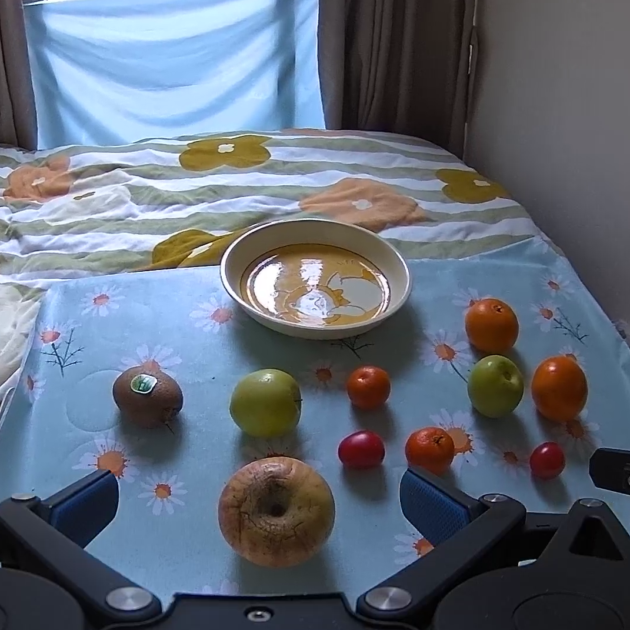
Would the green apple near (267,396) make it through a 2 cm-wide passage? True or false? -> False
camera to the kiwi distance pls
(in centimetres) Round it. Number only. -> 33
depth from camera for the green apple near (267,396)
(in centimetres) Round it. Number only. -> 32
